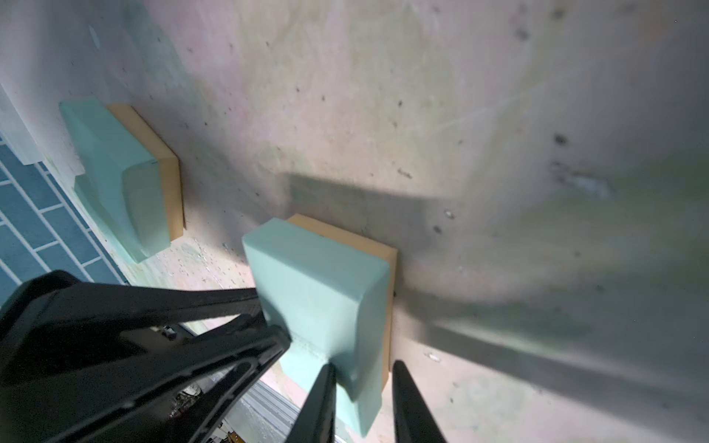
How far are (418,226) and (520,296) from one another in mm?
34

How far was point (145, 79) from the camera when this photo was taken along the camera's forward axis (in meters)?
0.131

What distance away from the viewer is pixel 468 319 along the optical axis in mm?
84

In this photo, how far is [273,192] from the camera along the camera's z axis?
112mm

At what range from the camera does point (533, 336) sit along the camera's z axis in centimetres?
7.3

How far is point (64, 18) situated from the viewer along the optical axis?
0.502 ft

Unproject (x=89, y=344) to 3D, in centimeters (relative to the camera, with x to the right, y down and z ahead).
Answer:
(-10.4, 4.2, 9.6)

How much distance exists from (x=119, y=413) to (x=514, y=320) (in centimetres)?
12.4

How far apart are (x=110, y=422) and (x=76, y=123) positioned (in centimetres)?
14.2

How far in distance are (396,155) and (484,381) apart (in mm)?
83

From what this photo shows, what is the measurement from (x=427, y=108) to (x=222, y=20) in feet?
0.255

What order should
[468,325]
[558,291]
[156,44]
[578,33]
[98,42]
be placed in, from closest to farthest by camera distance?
[578,33], [558,291], [468,325], [156,44], [98,42]

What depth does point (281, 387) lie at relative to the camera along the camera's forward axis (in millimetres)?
250

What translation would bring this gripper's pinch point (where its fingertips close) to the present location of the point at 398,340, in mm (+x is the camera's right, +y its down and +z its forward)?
(18, -5, 15)

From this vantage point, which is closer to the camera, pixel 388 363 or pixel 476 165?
pixel 476 165

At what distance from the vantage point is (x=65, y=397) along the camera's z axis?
0.071 meters

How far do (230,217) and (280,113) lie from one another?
8.3cm

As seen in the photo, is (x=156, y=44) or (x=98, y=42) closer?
(x=156, y=44)

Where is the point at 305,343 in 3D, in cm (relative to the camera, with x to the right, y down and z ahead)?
(-2.0, 4.1, 9.7)

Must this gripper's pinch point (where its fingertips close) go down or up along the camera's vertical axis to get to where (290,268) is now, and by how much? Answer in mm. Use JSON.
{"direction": "up", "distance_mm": 39}

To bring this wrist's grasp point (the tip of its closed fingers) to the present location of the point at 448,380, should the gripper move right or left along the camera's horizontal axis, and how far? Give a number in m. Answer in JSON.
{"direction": "right", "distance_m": 0.037}

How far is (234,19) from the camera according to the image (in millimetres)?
82

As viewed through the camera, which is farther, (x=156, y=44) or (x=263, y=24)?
(x=156, y=44)

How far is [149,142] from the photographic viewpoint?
0.142 m

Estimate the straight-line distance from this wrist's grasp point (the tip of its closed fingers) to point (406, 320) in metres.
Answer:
0.026

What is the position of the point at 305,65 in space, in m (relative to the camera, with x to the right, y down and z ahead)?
(-0.016, -0.046, 0.075)

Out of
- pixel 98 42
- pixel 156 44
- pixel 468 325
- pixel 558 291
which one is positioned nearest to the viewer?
pixel 558 291
